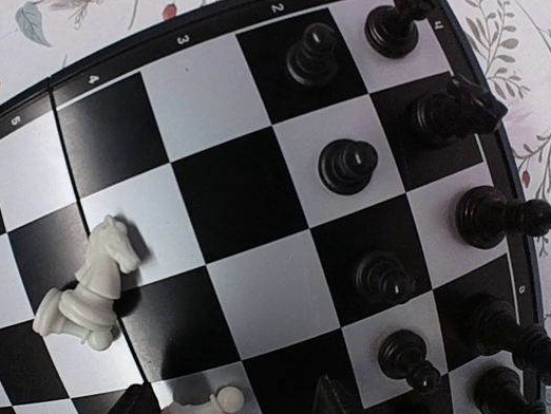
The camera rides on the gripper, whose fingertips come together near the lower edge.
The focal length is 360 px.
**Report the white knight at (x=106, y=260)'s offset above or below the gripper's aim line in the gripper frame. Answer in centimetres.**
3.4 cm up

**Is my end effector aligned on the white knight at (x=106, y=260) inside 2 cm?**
no

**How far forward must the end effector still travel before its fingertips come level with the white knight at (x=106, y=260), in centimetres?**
2.1 cm

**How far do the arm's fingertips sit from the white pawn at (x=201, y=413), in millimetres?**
13 mm

